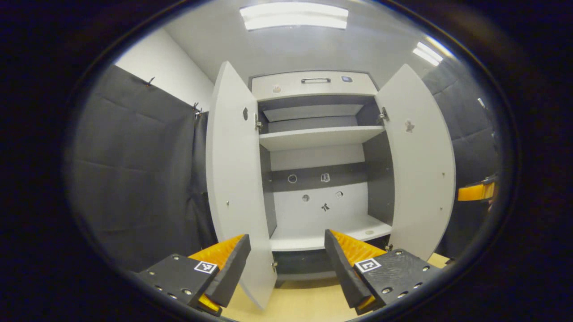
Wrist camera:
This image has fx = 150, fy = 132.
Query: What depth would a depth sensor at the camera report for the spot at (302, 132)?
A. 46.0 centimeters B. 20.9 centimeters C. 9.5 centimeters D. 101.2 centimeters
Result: A
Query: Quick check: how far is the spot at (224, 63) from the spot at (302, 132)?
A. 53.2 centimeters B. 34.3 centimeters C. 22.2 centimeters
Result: B
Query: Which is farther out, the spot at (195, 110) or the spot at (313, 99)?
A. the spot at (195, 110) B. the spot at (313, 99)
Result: A
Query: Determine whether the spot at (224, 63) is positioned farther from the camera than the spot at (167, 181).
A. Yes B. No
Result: B
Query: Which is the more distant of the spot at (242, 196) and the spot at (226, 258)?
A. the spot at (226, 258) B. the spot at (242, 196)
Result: B
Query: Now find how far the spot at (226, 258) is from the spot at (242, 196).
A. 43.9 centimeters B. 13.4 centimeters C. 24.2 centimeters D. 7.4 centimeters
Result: C
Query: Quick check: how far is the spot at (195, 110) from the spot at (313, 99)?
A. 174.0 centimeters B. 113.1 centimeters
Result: B
